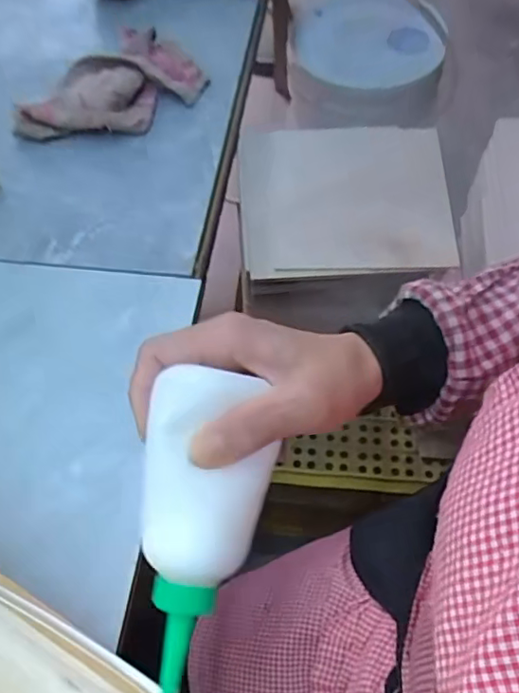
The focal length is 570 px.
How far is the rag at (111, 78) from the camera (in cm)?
54.7
